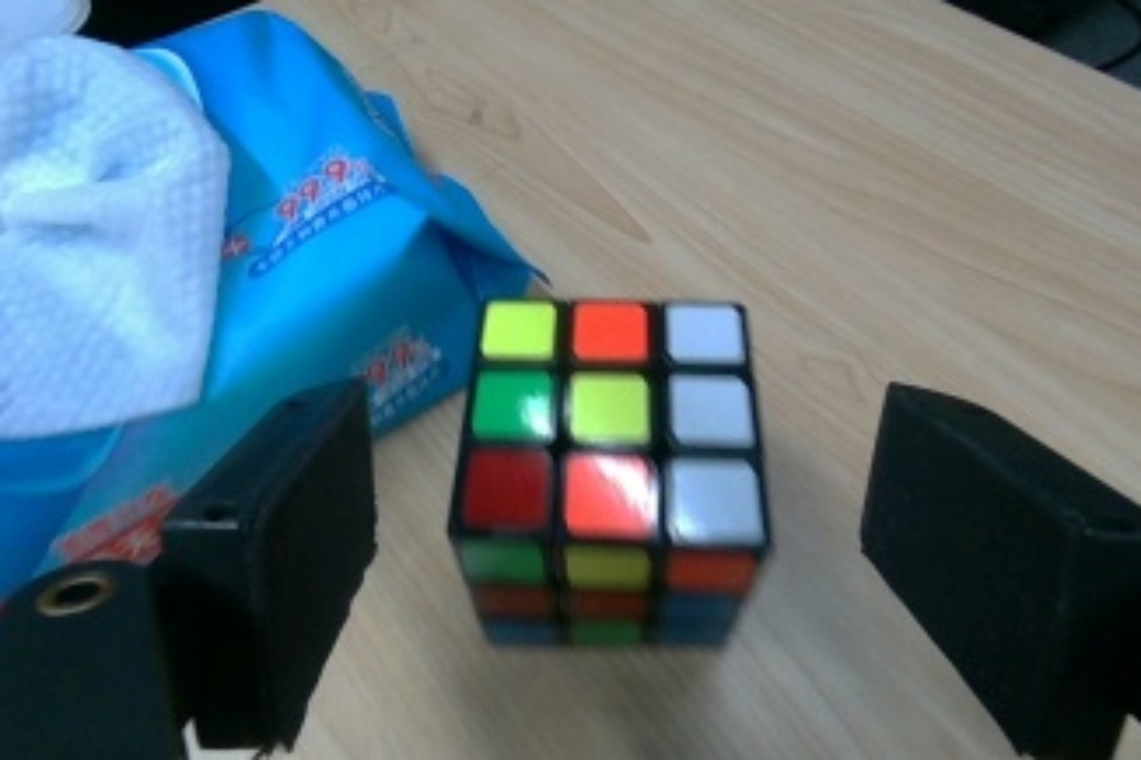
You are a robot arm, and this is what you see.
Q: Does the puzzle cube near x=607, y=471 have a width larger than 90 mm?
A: no
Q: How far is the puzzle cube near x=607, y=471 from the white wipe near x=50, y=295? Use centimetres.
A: 12.3 cm
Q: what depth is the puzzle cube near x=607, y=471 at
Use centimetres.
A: 13.5 cm
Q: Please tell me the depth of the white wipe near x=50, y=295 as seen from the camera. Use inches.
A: 6.3 in
